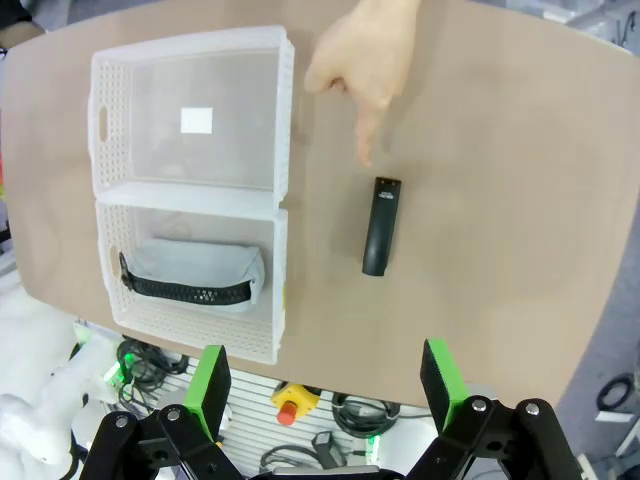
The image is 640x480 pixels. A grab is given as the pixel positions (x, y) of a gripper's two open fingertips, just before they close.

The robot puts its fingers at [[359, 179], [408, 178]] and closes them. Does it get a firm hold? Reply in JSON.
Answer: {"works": false, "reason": "off_balance"}

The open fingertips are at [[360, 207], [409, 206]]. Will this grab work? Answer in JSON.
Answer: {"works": true}

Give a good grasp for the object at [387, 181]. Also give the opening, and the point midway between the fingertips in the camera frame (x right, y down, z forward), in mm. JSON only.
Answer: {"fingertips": [[361, 220], [401, 226]], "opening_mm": 50, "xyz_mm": [74, -28, 442]}

